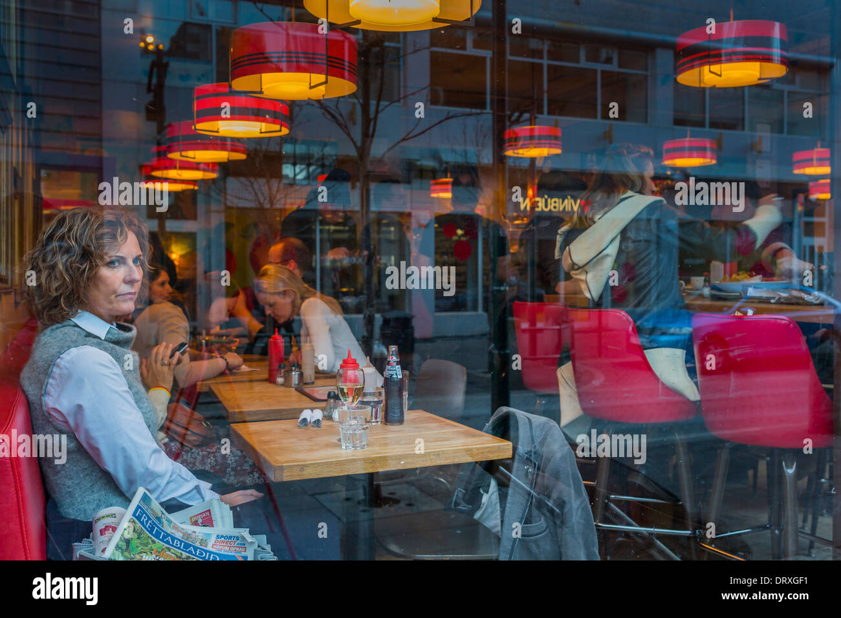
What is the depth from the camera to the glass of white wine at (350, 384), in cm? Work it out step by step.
Edge pixels: (350, 369), (350, 405)
Actual size parallel to the image plane: about 11.7 cm
Apparent size = 405 - 369 = 36 px
Focal length: about 660 px
Distance = focal length * actual size / apparent size = 660 * 11.7 / 36 = 214.5 cm
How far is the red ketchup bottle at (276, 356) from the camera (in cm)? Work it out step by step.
Edge pixels: (277, 329), (276, 382)
Actual size parallel to the image plane: about 24.8 cm
Apparent size = sqrt((277 - 276)^2 + (382 - 329)^2) = 53 px
Distance = focal length * actual size / apparent size = 660 * 24.8 / 53 = 308.8 cm
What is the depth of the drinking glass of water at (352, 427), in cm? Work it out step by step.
Edge pixels: (355, 404), (355, 449)
Actual size parallel to the image plane: about 12.7 cm
Apparent size = 449 - 404 = 45 px
Distance = focal length * actual size / apparent size = 660 * 12.7 / 45 = 186.3 cm
